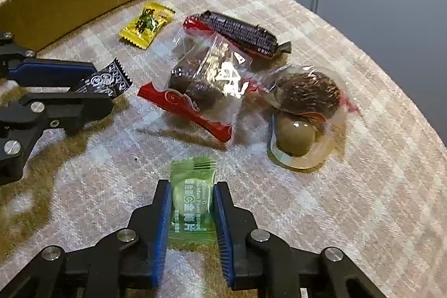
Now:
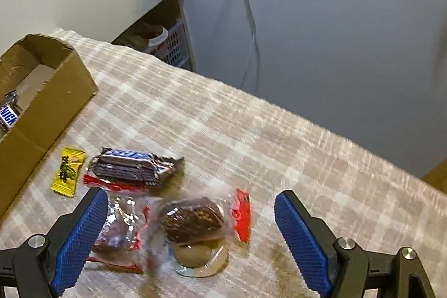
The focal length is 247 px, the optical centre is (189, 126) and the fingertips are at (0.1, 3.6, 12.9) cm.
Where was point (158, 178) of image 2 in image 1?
[274, 48]
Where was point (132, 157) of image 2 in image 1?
[245, 22]
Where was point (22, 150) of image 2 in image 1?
out of view
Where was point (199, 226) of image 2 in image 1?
[324, 97]
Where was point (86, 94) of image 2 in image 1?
out of view
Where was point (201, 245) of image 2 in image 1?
[313, 125]
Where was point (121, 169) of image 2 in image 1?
[235, 25]
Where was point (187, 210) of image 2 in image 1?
[320, 74]
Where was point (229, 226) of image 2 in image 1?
[341, 116]
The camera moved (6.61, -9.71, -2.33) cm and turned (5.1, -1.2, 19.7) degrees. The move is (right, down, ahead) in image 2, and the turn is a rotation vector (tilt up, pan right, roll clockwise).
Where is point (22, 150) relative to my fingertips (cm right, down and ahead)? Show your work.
Same point in image 1: out of view, so can't triangulate
Depth ≈ 20.6 cm
Right of the camera ≈ -16.8 cm
Down from the camera ≈ 2.4 cm
From the fingertips = (right, down, depth) - fingertips = (-16.8, 2.4, 20.6) - (0.1, 3.6, 12.9) = (-16.9, -1.2, 7.7) cm
Between the fingers? no
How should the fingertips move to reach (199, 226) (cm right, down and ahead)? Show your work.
Same point in image 1: (324, 97)
Lens distortion: too large to triangulate
Depth ≈ 15.1 cm
Right of the camera ≈ 0.6 cm
Down from the camera ≈ 6.5 cm
From the fingertips = (right, down, depth) - fingertips = (0.6, 6.5, 15.1) - (0.1, 3.6, 12.9) = (0.5, 2.9, 2.2) cm
Between the fingers? no
